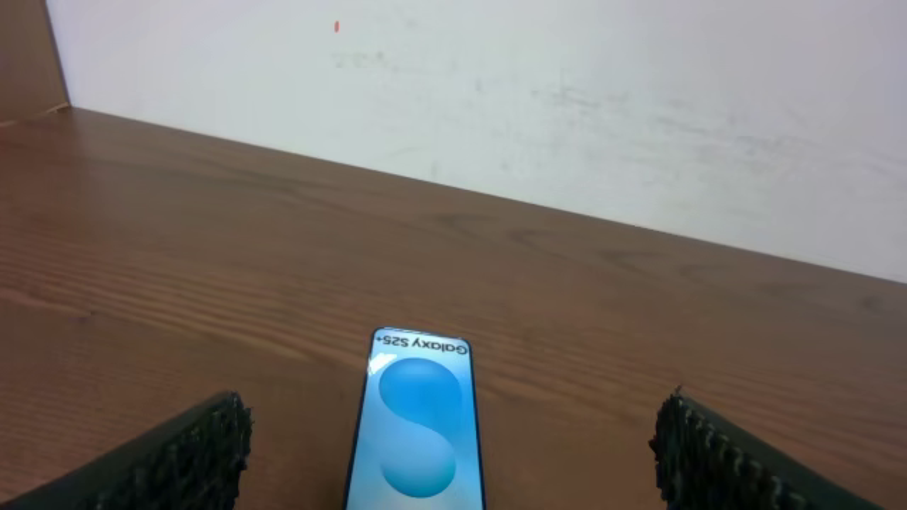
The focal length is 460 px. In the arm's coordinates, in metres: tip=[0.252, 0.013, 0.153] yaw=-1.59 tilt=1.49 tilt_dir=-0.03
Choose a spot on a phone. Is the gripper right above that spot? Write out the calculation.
Phone: at (417, 451)
Going straight down, the gripper lands: below the picture
Offset right in the picture ≈ 0.008 m
Offset up in the picture ≈ 0.106 m
Picture right, in the arm's axes = (cos(yaw), sin(yaw)) = (cos(-1.59), sin(-1.59)) = (-0.019, -1.000)
Picture up, in the arm's axes = (-sin(yaw), cos(yaw)) = (1.000, -0.019)
Move = offset right × picture right + offset up × picture up = 0.008 × (-0.019, -1.000) + 0.106 × (1.000, -0.019) = (0.106, -0.010) m
New position = tip + move = (0.252, 0.013) + (0.106, -0.010) = (0.358, 0.003) m
Length of the move = √(0.106² + (-0.010)²) = 0.106 m
Lined up (within 0.02 m)? 0.106 ≥ 0.02, so no
